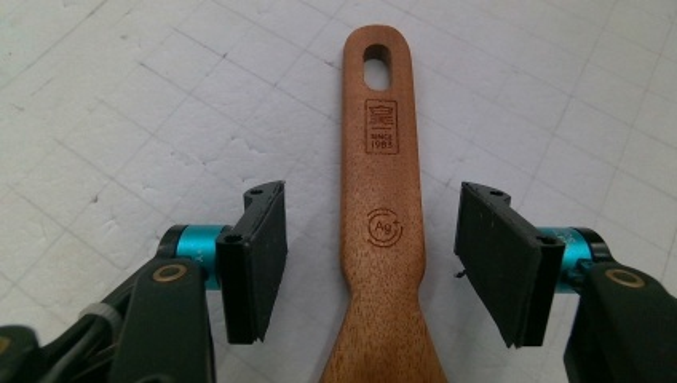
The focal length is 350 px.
- What distance is point 438,292 from the camera at (inches)? Roughly is fine. Return JSON.
- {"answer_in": 4}
- depth check: point 588,91 beyond the wooden spatula seen at 382,198? Return JSON.
- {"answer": true}
- How far does point 415,82 lie from the point of view of this shot (inches)? Roughly is fine. Return JSON.
- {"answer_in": 5}
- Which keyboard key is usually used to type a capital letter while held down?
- The Shift key
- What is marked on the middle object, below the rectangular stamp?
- It has the letters "Ag" with a small plus sign inside a circular mark.
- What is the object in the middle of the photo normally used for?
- Stirring or turning food
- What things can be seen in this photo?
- A wooden utensil, two black gripper jaws and a pale surface
